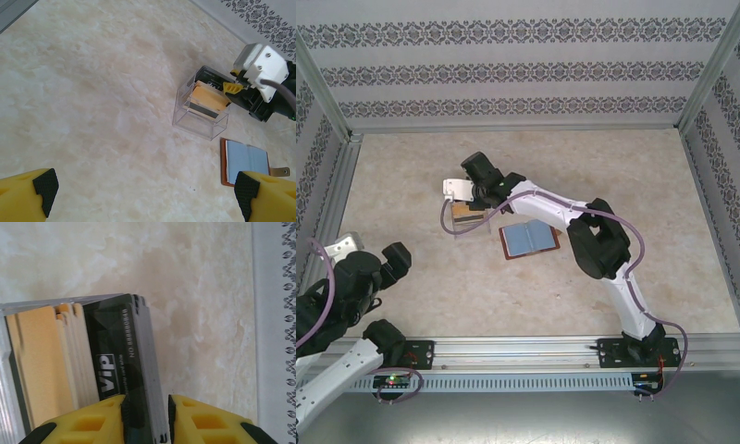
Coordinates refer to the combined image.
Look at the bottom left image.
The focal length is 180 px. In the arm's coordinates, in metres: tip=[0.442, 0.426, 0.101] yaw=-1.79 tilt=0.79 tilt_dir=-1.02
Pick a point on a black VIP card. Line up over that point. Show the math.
Black VIP card: pixel (115, 360)
Going straight down, the gripper lands at: (139, 399)
Offset right in the picture ≈ -0.009 m
Offset up in the picture ≈ 0.021 m
Picture right, in the arm's axes = (cos(yaw), sin(yaw)) = (cos(-1.79), sin(-1.79)) = (-0.217, -0.976)
Picture up, in the arm's axes = (-sin(yaw), cos(yaw)) = (0.976, -0.217)
Move = offset right · picture right + offset up · picture up = -0.009 · (-0.217, -0.976) + 0.021 · (0.976, -0.217) = (0.022, 0.004) m
Target = tip + move = (0.442, 0.426) + (0.022, 0.004) = (0.464, 0.430) m
Length of the move = √(0.022² + 0.004²) = 0.022 m
Lined up to begin with (within 0.02 m)? 0.022 ≥ 0.02, so no
